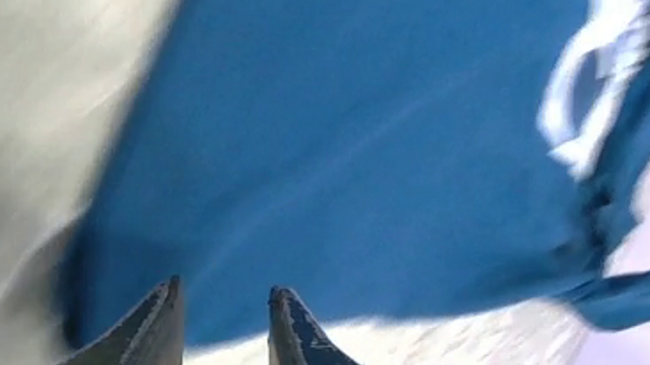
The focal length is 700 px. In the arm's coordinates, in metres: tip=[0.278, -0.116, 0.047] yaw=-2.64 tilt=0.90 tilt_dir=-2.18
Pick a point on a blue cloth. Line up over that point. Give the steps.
Blue cloth: pixel (363, 132)
Spot straight below the gripper: (110, 233)
Gap right in the picture ≈ 0.104 m
Gap up in the picture ≈ -0.004 m
Picture right, in the arm's axes = (cos(yaw), sin(yaw)) = (cos(-2.64), sin(-2.64)) = (-0.877, -0.481)
Picture up, in the arm's axes = (-sin(yaw), cos(yaw)) = (0.481, -0.877)
Move = gap right × picture right + gap up × picture up = 0.104 × (-0.877, -0.481) + (-0.004) × (0.481, -0.877) = (-0.093, -0.047) m
New position = tip + move = (0.278, -0.116) + (-0.093, -0.047) = (0.185, -0.163) m
Distance to move = √((-0.093)² + (-0.047)²) = 0.104 m
Lined up before the move (within 0.02 m)? 0.104 ≥ 0.02, so no
